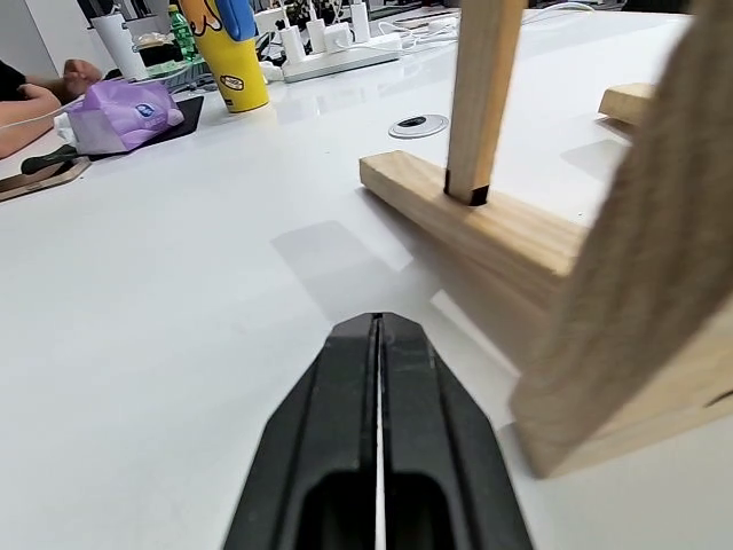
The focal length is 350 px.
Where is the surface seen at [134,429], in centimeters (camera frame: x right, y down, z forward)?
(-10.2, 5.5, 14.8)

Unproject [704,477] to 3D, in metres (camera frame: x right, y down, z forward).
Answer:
(0.097, 0.052, 0.100)

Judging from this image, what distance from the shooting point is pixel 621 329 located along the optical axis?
3.04 inches

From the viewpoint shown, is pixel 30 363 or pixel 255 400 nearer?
pixel 255 400

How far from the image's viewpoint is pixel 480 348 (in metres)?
0.15

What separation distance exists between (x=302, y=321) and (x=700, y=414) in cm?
15.5

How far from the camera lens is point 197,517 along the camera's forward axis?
117mm

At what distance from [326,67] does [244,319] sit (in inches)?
24.00

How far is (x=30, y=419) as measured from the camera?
16.1 centimetres

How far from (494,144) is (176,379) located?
0.18m

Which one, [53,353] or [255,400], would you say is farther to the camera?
[53,353]

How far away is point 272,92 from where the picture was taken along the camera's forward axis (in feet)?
2.01

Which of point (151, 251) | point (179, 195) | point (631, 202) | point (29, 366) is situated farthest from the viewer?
point (179, 195)

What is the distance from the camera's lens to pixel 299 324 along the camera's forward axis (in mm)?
175

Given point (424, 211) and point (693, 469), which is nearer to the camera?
point (693, 469)

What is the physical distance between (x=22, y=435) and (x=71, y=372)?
0.03 meters

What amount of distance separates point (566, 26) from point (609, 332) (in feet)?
2.38

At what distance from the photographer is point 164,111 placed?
0.50 metres

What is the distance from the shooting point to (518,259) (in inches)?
5.00

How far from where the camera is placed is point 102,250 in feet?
0.90

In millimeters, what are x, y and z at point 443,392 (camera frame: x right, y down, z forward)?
(13, 18, 67)

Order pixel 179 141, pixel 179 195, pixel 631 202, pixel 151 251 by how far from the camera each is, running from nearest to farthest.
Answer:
pixel 631 202 → pixel 151 251 → pixel 179 195 → pixel 179 141

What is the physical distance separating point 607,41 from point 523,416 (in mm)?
595
